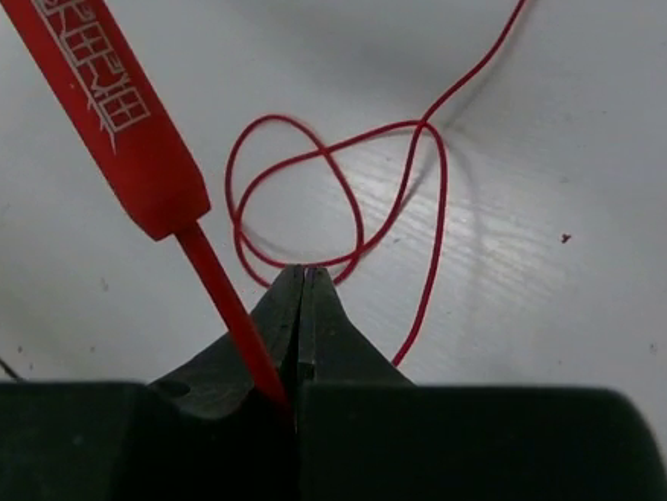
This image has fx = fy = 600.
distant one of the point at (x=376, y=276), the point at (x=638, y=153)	the point at (x=376, y=276)
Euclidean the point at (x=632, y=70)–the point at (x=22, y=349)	39.9 centimeters
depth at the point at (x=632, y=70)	26.9 centimeters
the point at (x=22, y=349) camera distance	40.0 centimeters
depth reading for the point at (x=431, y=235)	29.8 centimeters
